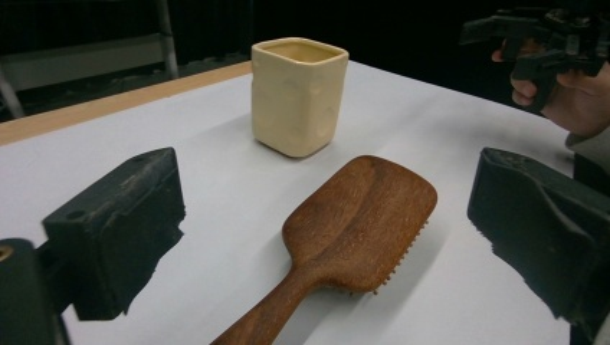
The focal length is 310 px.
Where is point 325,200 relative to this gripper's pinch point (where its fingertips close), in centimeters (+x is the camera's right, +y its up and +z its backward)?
(0.6, -1.5, -12.3)

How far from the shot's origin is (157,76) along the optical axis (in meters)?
1.641

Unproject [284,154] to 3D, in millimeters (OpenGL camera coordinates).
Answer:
(-22, 20, -357)

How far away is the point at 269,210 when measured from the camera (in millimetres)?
281

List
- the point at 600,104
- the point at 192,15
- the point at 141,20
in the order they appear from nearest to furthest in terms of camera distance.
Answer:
the point at 600,104 < the point at 141,20 < the point at 192,15

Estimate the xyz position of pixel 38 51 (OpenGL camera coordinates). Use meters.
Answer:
(-1.055, 0.481, -1.229)

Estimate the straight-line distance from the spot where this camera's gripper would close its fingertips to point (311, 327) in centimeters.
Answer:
12.7

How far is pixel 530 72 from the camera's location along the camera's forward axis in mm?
294

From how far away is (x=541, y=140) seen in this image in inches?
17.87

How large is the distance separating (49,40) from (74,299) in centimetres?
167.0

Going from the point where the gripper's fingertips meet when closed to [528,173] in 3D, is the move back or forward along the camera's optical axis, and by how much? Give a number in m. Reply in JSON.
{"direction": "back", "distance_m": 0.037}

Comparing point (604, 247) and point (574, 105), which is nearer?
point (604, 247)

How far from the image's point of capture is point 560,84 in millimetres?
358

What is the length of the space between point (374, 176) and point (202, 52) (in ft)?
6.293

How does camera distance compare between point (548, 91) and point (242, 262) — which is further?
point (548, 91)

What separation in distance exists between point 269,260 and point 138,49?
63.22 inches

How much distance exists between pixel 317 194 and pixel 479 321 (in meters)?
0.144

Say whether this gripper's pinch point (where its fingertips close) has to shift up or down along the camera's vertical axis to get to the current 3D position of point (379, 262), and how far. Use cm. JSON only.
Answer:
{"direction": "down", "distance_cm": 5.2}

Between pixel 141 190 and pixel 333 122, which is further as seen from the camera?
pixel 333 122

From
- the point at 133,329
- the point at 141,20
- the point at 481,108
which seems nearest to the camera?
the point at 133,329

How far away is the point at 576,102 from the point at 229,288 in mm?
419

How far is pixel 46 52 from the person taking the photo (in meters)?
1.239

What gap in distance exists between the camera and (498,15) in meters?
0.372

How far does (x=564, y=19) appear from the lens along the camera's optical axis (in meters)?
0.336

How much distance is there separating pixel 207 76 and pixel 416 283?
0.505 meters

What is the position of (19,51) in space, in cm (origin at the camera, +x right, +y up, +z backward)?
(-109.8, 46.8, -119.7)

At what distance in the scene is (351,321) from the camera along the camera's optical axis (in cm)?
20.4
